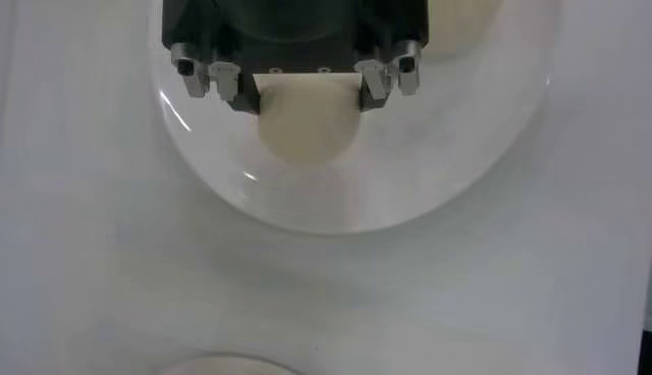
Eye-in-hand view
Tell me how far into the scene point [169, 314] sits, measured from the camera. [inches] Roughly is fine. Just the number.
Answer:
12
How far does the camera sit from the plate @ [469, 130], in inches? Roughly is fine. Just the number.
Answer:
9
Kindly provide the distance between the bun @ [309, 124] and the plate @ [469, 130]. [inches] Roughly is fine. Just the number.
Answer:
4
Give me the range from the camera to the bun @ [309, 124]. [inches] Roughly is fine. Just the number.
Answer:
9
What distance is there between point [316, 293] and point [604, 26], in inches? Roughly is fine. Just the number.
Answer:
11
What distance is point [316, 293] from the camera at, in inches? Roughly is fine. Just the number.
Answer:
11
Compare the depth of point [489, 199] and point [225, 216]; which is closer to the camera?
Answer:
point [489, 199]
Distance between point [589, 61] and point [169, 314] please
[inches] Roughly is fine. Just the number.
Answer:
15
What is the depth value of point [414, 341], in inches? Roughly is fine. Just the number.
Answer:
10
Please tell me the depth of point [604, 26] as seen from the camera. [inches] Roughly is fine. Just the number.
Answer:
9
